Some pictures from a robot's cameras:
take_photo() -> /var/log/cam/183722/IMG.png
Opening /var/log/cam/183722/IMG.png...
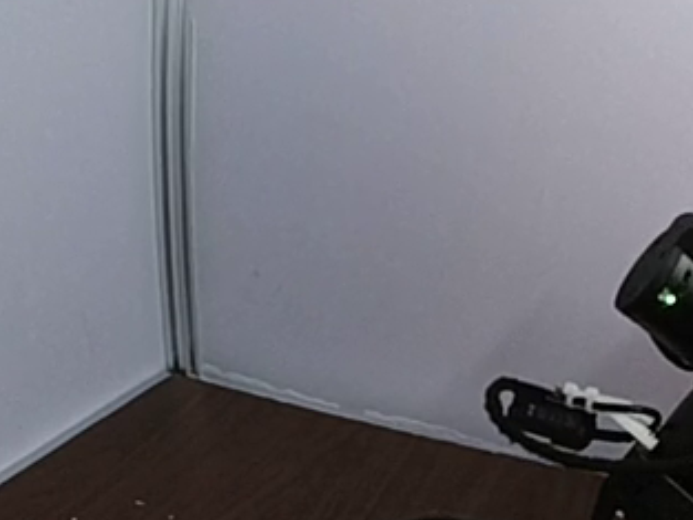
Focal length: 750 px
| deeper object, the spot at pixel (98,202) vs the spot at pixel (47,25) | the spot at pixel (98,202) |
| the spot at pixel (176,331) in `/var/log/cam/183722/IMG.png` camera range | 35.1in |
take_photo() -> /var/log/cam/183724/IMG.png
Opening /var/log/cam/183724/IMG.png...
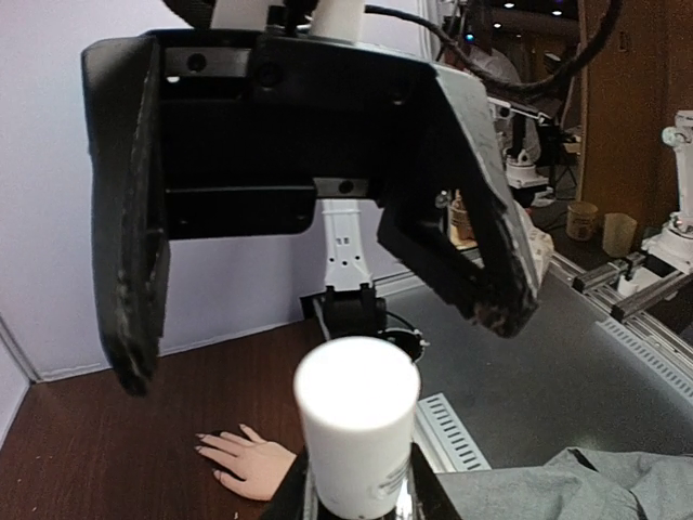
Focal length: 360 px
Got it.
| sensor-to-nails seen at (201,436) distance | 17.8in |
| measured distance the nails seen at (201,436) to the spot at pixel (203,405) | 3.2in |
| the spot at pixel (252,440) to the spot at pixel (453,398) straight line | 11.3in |
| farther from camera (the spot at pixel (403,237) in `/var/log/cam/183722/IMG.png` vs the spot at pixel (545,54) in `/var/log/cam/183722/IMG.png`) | the spot at pixel (403,237) in `/var/log/cam/183722/IMG.png` |
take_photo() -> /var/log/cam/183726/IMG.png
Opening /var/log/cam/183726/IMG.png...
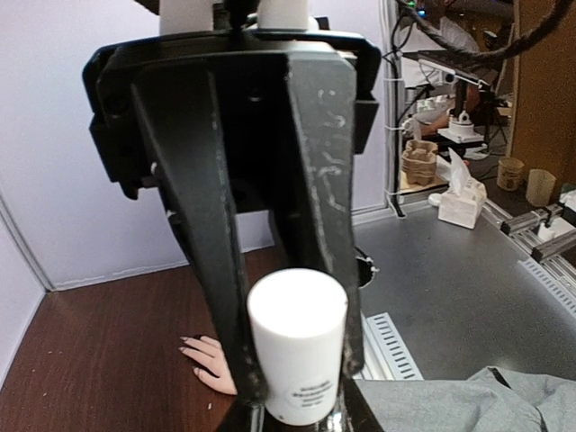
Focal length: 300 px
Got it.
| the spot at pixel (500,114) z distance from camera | 125.1in |
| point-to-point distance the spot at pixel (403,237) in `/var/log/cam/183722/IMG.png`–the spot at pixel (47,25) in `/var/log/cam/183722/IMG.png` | 16.2in |
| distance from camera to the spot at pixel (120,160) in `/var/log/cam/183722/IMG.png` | 30.7in |
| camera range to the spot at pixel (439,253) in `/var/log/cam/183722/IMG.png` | 29.1in |
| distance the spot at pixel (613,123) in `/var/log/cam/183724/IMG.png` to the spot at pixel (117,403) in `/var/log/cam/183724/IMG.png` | 121.0in |
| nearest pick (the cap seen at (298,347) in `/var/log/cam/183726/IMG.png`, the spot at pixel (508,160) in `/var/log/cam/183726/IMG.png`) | the cap seen at (298,347) in `/var/log/cam/183726/IMG.png` |
